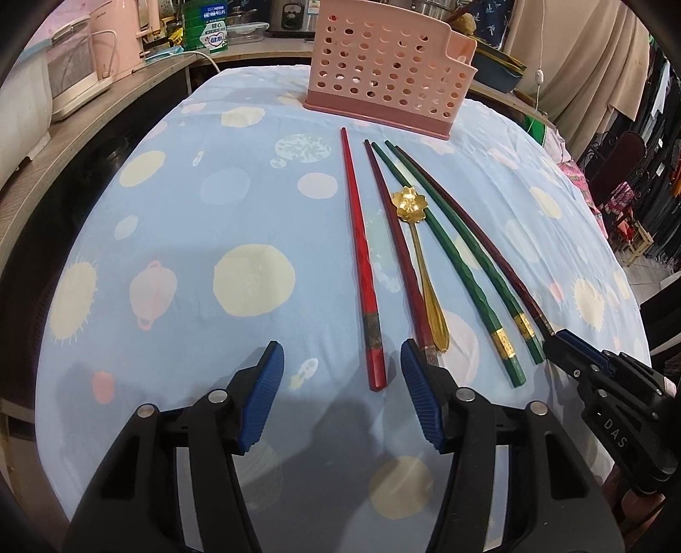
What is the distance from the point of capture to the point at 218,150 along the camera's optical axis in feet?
0.64

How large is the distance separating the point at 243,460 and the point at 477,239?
20.9 centimetres

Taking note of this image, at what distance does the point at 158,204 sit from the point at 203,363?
0.423 ft

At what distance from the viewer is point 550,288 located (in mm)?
171

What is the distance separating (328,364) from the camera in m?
0.12

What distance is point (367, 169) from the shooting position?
0.20 meters

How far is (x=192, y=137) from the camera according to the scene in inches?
8.05

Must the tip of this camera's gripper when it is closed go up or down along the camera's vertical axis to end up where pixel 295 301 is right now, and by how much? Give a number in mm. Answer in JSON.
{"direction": "up", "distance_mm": 21}

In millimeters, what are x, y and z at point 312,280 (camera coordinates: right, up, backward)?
(-16, -2, -144)

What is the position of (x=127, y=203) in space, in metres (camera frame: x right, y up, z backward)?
(-0.174, 0.059, -0.155)

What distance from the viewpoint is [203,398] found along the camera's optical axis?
71 mm

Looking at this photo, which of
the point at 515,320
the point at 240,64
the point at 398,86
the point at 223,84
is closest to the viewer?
the point at 515,320

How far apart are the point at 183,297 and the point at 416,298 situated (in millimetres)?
132

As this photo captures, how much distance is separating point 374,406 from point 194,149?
0.25m

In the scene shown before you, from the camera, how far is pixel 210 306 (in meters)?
0.13

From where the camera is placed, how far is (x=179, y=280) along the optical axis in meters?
0.13

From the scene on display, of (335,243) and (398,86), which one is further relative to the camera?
(398,86)

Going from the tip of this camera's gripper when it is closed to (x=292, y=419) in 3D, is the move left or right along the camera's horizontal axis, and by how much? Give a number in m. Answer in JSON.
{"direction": "left", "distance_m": 0.022}

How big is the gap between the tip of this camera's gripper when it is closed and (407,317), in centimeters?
4.0

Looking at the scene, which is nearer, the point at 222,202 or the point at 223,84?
the point at 222,202

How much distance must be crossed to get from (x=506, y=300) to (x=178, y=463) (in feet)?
0.71

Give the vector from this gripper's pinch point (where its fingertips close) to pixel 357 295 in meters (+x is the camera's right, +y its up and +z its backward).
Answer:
(0.009, 0.024, -0.013)

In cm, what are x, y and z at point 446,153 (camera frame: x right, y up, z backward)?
(11.3, 13.1, -24.3)

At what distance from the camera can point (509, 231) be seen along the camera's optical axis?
7.72 inches

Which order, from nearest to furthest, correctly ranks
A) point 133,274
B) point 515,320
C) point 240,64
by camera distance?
point 133,274 < point 515,320 < point 240,64

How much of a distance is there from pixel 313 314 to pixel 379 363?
4.1 cm
